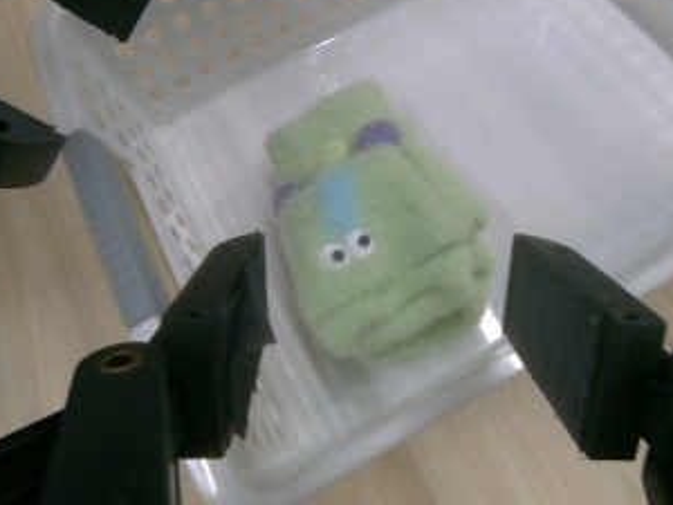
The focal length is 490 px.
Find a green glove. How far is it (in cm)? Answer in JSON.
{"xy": [380, 218], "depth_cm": 19.5}
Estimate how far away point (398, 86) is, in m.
0.272
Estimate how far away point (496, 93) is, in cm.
26.4
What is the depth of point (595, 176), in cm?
24.2
